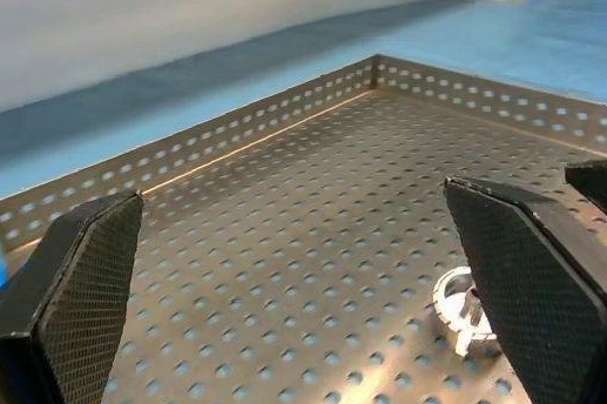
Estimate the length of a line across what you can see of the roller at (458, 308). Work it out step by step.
Physical span ≈ 3.7 cm
Opposite edges: (446, 273), (471, 341)
Span in pixels = √((471 − 446)² + (341 − 273)²) = 72 px
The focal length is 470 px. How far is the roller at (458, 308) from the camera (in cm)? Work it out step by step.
Depth = focal length × physical span ÷ span in pixels = 470 × 3.7 ÷ 72 = 24.2 cm
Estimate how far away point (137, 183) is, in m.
0.369
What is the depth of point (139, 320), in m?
0.263
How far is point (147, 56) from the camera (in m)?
0.630
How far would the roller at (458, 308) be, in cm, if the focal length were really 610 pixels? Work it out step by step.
Depth = focal length × physical span ÷ span in pixels = 610 × 3.7 ÷ 72 = 31.3 cm
